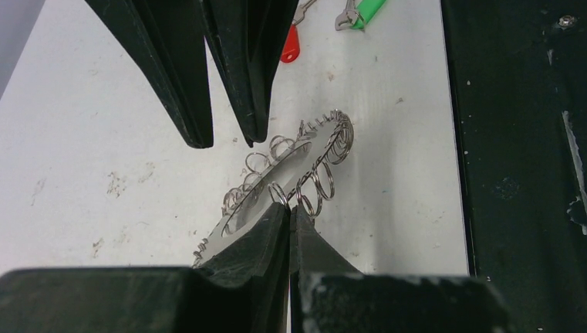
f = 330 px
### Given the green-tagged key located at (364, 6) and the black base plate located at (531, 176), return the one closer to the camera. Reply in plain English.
Of the green-tagged key located at (364, 6) and the black base plate located at (531, 176), the camera is closer to the black base plate.

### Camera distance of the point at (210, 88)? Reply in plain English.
In this image, the depth of the point at (210, 88) is roughly 0.368 m.

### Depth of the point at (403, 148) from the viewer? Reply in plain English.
The point at (403, 148) lies at roughly 0.254 m from the camera.

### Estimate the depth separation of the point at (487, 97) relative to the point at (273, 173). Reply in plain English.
Relative to the point at (273, 173), the point at (487, 97) is further back by 0.062 m.

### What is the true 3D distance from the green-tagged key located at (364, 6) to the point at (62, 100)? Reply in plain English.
In the real scene, the green-tagged key located at (364, 6) and the point at (62, 100) are separated by 0.446 m, point to point.

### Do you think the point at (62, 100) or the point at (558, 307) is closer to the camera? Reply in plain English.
Of the point at (62, 100) and the point at (558, 307), nearest the camera position is the point at (558, 307).

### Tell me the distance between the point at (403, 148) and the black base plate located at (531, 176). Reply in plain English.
Straight-line distance, the point at (403, 148) to the black base plate located at (531, 176): 0.085 m.

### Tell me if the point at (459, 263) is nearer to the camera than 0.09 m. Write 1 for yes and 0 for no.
0

